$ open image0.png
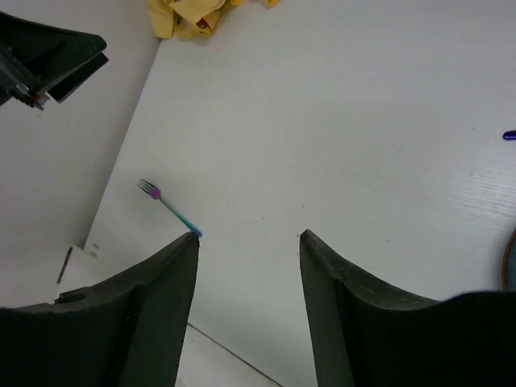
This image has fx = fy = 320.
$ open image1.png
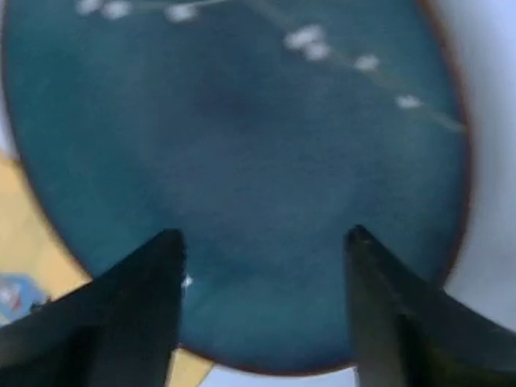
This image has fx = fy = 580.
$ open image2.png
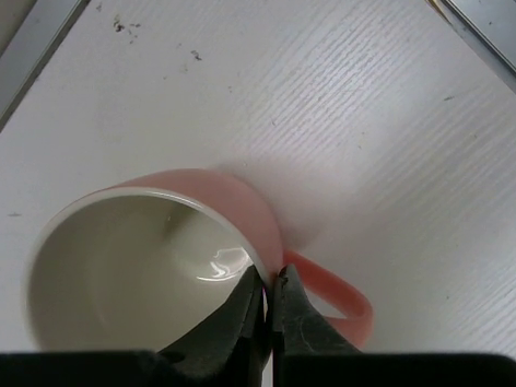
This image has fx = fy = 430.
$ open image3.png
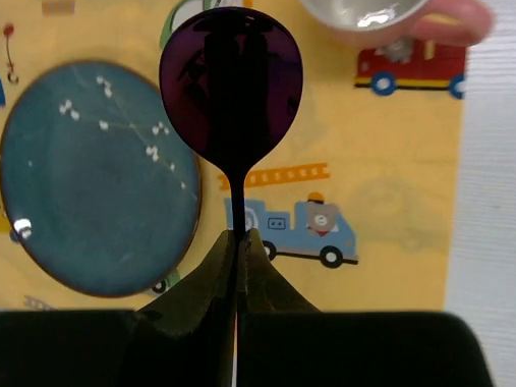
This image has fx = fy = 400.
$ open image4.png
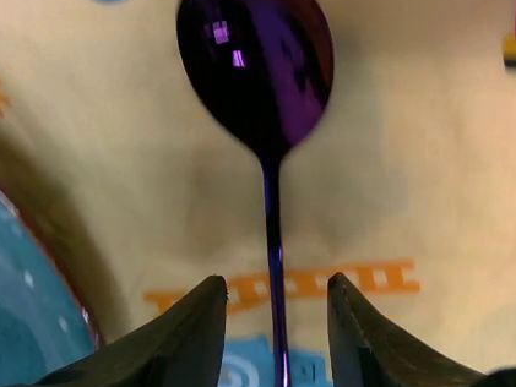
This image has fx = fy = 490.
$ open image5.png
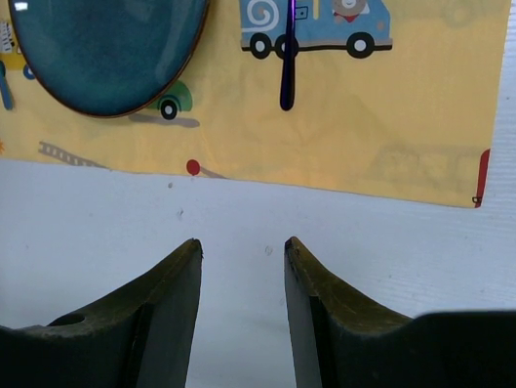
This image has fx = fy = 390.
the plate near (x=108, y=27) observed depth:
13.4 in
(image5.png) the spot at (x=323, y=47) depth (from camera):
11.0 in
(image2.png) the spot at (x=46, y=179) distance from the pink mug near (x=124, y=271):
4.5 in
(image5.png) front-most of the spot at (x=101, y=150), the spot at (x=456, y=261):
the spot at (x=456, y=261)
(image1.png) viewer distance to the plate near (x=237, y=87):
9.2 in
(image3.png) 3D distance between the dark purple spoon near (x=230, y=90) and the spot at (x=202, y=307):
2.4 in
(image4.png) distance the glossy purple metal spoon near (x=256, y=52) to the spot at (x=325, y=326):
3.7 in
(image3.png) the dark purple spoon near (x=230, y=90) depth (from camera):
4.5 in
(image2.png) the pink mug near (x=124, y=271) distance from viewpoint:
7.2 in
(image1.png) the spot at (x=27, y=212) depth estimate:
13.4 in
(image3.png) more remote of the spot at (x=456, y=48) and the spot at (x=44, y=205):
the spot at (x=44, y=205)
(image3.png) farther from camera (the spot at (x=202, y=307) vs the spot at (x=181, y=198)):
the spot at (x=181, y=198)
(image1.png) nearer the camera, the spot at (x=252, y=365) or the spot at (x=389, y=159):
the spot at (x=389, y=159)
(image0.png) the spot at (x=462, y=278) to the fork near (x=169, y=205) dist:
20.1 in
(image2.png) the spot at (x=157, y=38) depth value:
9.3 in
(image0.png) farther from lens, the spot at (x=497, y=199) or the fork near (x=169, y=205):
the fork near (x=169, y=205)
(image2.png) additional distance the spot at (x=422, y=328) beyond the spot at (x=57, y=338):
2.7 in
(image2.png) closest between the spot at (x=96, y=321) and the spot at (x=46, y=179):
the spot at (x=96, y=321)
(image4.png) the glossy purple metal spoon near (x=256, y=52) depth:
5.0 in
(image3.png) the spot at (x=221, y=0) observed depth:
12.8 in
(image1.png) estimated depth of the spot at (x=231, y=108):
9.4 in
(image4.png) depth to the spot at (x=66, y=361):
7.1 in
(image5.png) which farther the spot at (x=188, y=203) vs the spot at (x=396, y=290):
the spot at (x=188, y=203)
